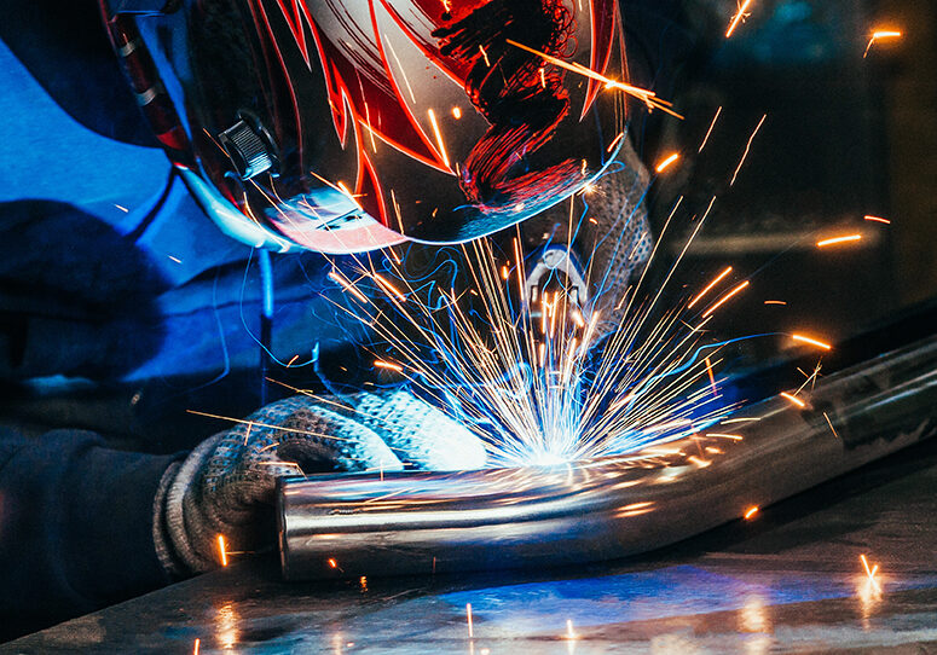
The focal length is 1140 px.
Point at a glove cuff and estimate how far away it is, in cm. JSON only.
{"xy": [185, 517], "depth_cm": 67.8}
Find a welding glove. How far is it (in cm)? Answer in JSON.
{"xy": [294, 450], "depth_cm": 66.8}
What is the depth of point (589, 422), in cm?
82.4
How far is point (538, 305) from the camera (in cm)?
80.4
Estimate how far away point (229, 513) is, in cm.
65.2
